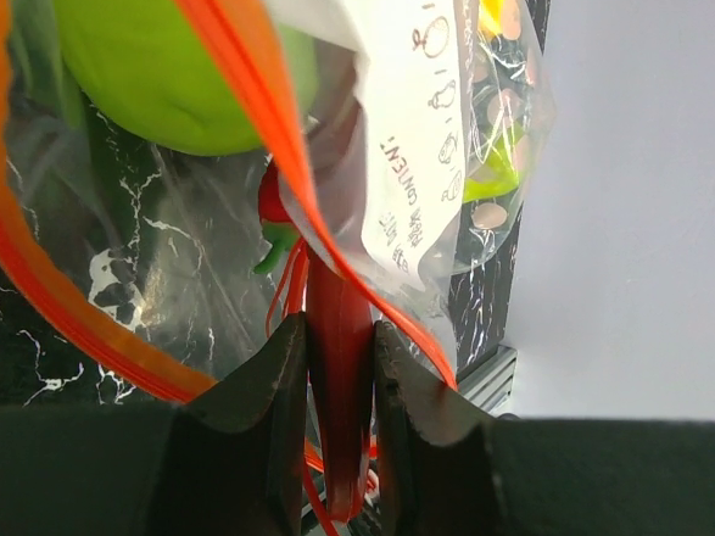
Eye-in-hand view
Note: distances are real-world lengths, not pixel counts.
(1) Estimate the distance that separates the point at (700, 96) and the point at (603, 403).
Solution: 16.9 in
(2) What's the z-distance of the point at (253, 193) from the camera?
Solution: 10.4 in
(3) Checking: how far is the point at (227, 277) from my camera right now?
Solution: 10.3 in
